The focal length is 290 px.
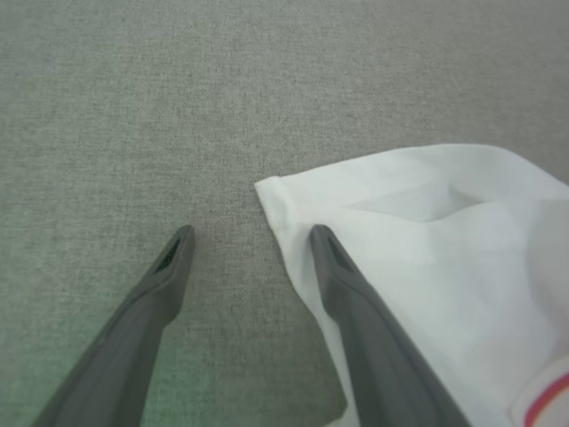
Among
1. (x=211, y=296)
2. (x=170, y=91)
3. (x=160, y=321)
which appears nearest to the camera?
(x=160, y=321)

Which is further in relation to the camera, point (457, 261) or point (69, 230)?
point (457, 261)

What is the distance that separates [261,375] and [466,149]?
126mm

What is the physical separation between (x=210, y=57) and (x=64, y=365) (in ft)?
0.442

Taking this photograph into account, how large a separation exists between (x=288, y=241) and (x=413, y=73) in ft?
0.372

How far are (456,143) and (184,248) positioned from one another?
12.8cm

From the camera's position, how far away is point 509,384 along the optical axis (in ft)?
0.330

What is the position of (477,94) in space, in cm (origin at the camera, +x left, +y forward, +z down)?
(-9.8, 15.8, -6.1)

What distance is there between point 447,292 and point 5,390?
5.92 inches

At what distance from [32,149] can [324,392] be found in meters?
0.137

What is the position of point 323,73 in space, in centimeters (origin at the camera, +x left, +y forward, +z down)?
(-1.8, 14.1, -6.6)

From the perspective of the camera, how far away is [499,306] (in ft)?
0.355

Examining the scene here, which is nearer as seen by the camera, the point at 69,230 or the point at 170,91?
the point at 69,230

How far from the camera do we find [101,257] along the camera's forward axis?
90 millimetres

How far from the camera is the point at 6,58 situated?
11.0cm

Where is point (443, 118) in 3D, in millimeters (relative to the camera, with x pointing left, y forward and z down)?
(-74, 145, -44)

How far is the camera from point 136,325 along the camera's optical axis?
0.064 m

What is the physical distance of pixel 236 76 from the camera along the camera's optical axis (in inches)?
5.09

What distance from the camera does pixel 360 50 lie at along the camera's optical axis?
0.503 feet

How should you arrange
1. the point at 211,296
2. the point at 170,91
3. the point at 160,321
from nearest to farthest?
1. the point at 160,321
2. the point at 211,296
3. the point at 170,91

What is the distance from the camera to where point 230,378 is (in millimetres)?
87

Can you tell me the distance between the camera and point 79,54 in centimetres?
11.8

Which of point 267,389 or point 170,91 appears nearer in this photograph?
point 267,389
